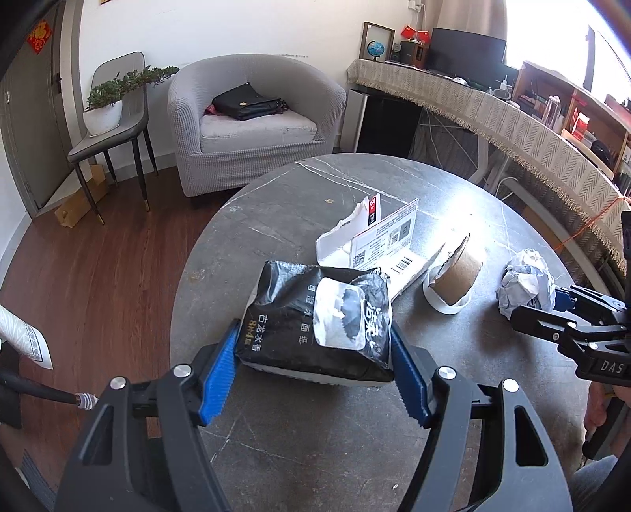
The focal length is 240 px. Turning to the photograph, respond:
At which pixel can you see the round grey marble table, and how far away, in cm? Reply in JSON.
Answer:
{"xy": [276, 213], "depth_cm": 20.8}

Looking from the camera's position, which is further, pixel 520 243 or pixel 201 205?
pixel 201 205

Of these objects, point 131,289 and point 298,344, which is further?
point 131,289

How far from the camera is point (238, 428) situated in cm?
9.5

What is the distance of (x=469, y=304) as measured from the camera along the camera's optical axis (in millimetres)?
163

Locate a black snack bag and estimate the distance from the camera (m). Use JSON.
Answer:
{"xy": [316, 319], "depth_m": 0.105}

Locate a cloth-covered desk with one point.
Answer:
(513, 118)

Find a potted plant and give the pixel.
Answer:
(107,102)

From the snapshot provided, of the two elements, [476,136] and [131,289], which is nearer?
[131,289]

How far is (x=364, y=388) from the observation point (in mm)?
117

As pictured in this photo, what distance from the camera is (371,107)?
1212 millimetres

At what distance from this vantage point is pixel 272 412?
10.4 centimetres

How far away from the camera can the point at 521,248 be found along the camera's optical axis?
229mm

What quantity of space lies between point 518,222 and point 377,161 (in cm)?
24.7

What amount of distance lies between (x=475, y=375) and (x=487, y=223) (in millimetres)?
213

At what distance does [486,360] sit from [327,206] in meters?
0.19

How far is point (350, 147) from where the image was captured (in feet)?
4.80

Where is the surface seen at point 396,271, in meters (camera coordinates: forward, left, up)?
(0.171, -0.061, -0.007)

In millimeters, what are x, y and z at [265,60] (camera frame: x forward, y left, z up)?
(948, 259, 1078)

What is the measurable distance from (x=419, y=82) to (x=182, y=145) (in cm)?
108.0

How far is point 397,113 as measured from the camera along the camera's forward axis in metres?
1.26

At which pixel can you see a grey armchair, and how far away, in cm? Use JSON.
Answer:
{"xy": [252, 122], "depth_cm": 84.8}
